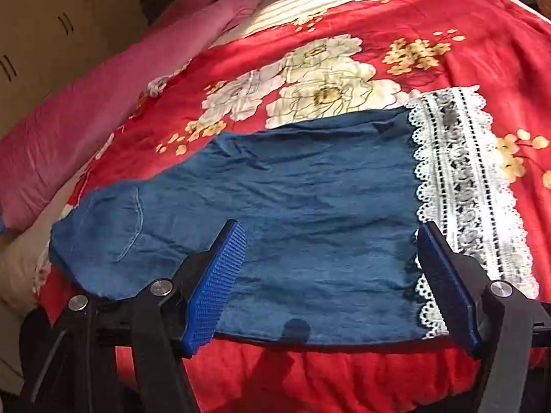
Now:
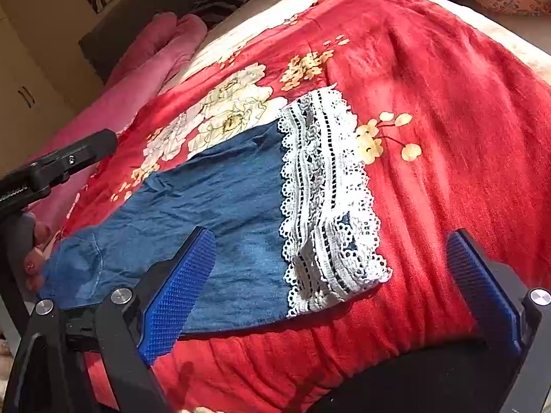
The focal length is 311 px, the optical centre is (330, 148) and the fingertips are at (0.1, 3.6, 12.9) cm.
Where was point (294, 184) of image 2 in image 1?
[433, 189]
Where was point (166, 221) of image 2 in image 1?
[245, 196]
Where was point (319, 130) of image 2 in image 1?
[464, 135]
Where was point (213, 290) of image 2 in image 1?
[321, 297]
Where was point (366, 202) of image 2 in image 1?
[520, 226]
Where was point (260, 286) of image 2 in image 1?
[388, 300]
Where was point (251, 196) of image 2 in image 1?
[372, 192]
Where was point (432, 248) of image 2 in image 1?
out of view
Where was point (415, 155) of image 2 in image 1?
out of view
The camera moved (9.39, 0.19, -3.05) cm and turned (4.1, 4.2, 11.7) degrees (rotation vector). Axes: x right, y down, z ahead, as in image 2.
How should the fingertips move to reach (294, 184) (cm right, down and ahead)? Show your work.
Same point in image 1: (433, 189)
Lens distortion: small
Corrected for the turn = (433, 189) rotated by (-4.1, -4.2, -11.7) degrees = (418, 191)
Disparity in x = 418 - 294 = 124 px
Pixels from centre = 418 - 330 = 88 px
Depth = (focal length × move right - pixels from centre × move ahead) / disparity = (311 × 9.39 - 88 × (-3.05)) / 124 = (2920.29 - (-268.4)) / 124 = 3188.69 / 124 = 25.7 cm
Right of the camera = (x - centre x) × depth / focal length = (294 - 330) × 25.7 / 311 = -3.0 cm
Down from the camera = (y - centre y) × depth / focal length = (184 - 148) × 25.7 / 311 = 3.0 cm
Offset = (right, down, depth) - fingertips = (-3.0, 3.0, 25.7) - (0.1, 3.6, 12.9) = (-3.1, -0.6, 12.8) cm
Between the fingers? no
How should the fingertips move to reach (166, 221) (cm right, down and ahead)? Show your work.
Same point in image 1: (245, 196)
Lens distortion: too large to triangulate
Estimated depth ≈ 29.9 cm
Right of the camera ≈ -18.0 cm
Down from the camera ≈ 8.0 cm
Offset = (right, down, depth) - fingertips = (-18.0, 8.0, 29.9) - (0.1, 3.6, 12.9) = (-18.1, 4.4, 17.0) cm
Between the fingers? no
